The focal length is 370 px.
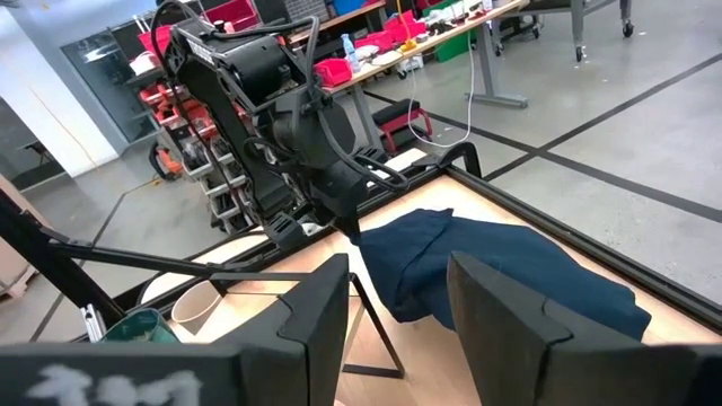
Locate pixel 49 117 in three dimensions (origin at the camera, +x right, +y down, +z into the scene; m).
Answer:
(-3.960, -1.117, 4.551)

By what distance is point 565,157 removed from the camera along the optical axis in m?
2.170

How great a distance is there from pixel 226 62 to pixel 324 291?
0.357 metres

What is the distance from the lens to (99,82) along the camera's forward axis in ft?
15.606

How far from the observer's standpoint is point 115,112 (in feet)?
16.195

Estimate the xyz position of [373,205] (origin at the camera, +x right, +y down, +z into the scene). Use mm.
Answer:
(24, -1, 784)

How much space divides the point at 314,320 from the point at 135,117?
19.929 feet

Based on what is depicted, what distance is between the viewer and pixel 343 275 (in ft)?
0.288

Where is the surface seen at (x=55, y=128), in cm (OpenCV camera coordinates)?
(-392.2, -100.1, 460.6)

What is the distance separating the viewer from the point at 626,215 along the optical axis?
65.12 inches

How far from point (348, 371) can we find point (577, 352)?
1.562ft

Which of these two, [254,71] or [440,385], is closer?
[254,71]

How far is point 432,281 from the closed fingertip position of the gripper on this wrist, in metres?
0.318

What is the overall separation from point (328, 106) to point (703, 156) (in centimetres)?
225.7

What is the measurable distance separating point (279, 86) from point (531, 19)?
16.154 feet

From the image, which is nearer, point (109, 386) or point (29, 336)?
point (109, 386)

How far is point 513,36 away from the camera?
460.2cm

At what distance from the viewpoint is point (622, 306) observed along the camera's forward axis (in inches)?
12.47

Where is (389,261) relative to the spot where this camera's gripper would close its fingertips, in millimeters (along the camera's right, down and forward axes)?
(23, 49, 339)

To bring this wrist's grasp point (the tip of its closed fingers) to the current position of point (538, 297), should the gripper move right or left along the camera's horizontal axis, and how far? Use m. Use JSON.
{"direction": "right", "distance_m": 0.025}

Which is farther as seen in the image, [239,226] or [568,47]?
[568,47]

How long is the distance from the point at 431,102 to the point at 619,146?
6.403 ft

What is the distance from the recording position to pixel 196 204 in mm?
3379

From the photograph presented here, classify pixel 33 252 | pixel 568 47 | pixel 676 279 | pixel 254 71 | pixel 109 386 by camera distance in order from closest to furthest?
pixel 109 386 < pixel 254 71 < pixel 33 252 < pixel 676 279 < pixel 568 47

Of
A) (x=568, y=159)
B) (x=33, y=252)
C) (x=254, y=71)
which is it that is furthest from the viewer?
(x=568, y=159)

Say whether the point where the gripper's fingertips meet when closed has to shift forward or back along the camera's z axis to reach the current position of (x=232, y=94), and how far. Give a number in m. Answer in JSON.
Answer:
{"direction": "forward", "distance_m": 0.268}

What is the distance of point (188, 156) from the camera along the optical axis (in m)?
2.298
